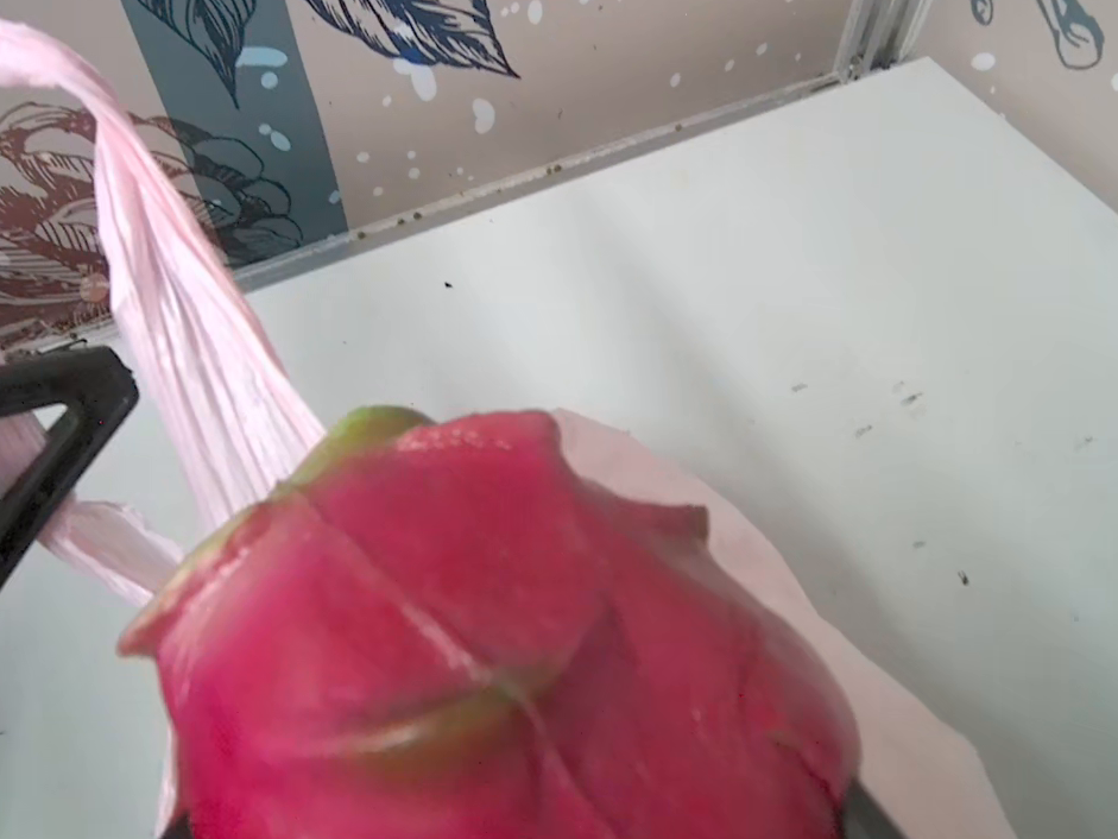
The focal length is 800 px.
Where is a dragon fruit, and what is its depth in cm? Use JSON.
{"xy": [517, 748], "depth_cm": 7.1}
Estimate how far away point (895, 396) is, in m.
0.452
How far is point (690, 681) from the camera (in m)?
0.081
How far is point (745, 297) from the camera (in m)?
0.495
